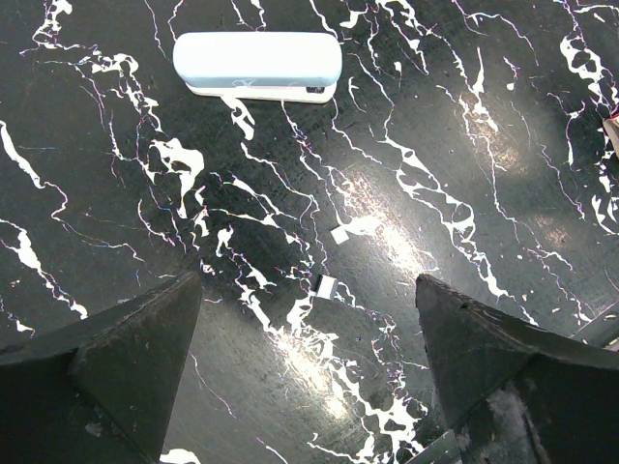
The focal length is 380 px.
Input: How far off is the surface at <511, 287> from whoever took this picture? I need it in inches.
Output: Looking through the camera, the surface at <511, 287> is about 11.7 inches away.
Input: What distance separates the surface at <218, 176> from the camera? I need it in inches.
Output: The depth of the surface at <218, 176> is 10.7 inches.
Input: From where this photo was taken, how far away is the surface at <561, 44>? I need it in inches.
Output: In this image, the depth of the surface at <561, 44> is roughly 11.5 inches.
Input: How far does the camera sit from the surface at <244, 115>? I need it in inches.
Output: The picture puts the surface at <244, 115> at a depth of 10.7 inches.
